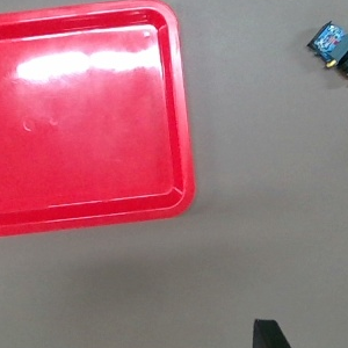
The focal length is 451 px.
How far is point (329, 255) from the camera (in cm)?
58.8
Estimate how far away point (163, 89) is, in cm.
56.2
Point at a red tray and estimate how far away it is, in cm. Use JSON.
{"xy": [49, 16], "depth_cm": 52.4}
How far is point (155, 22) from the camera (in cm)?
54.6
